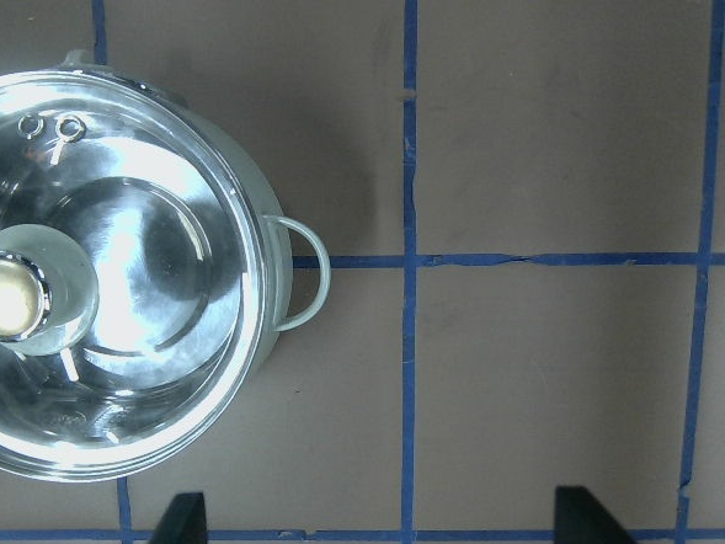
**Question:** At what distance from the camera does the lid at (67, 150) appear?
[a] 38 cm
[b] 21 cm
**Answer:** a

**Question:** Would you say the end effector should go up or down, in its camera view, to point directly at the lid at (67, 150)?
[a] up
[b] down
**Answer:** a

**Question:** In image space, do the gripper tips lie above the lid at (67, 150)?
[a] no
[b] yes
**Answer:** a

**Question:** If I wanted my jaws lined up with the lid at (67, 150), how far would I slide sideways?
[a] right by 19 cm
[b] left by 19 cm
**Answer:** b

